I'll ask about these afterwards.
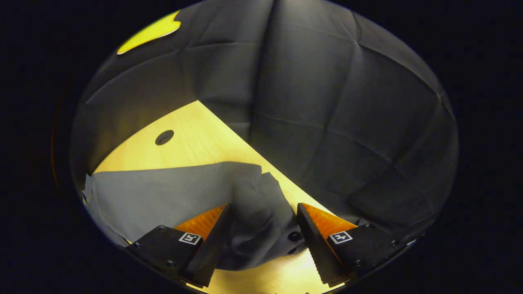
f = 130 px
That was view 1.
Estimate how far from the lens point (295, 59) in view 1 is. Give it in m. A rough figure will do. 0.30 m
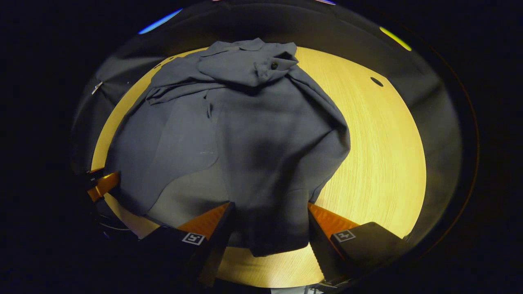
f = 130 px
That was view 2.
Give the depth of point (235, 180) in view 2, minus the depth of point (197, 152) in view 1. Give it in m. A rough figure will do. -0.09 m
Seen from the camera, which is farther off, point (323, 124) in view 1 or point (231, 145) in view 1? point (323, 124) in view 1
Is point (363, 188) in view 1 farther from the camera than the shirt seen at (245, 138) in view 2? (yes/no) yes
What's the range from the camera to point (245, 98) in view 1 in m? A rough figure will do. 0.47 m
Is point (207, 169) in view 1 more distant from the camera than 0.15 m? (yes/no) yes
